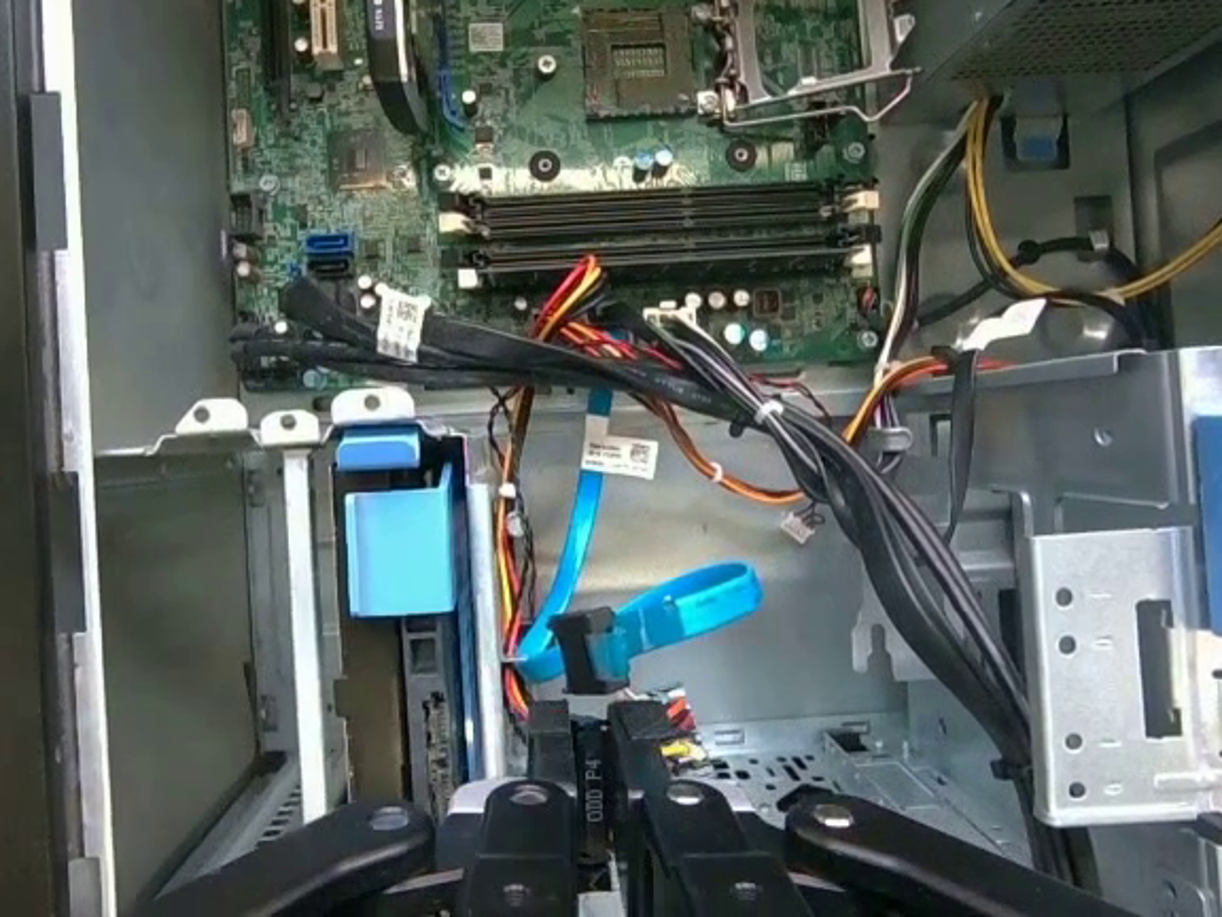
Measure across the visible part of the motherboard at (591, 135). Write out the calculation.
Physical size ≈ 24.4 cm
Endpoints: (230, 135), (868, 135)
Size in the image = 868 - 230 = 638 px
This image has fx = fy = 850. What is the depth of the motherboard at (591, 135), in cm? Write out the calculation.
Depth = focal length * physical size / size in the image = 850 * 24.4 / 638 = 32.5 cm
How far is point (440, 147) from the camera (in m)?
0.321
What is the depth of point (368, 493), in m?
0.182
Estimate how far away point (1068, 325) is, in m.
0.258
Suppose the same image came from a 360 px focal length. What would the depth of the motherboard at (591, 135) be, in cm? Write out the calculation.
Depth = focal length * physical size / size in the image = 360 * 24.4 / 638 = 13.8 cm
